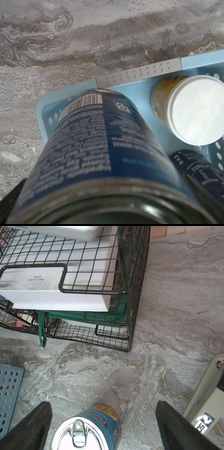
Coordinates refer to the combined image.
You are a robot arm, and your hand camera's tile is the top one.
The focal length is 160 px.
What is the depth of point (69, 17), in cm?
21.9
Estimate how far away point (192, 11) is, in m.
0.213
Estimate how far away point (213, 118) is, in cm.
15.2
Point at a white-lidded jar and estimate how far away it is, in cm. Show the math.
Pixel: (200, 109)
Opposite edges: (190, 76), (195, 145)
Apparent size = √((195 - 190)² + (145 - 76)²) = 69 px
Real size ≈ 6.3 cm
Distance = focal length × real size / apparent size = 160 × 6.3 / 69 = 14.6 cm
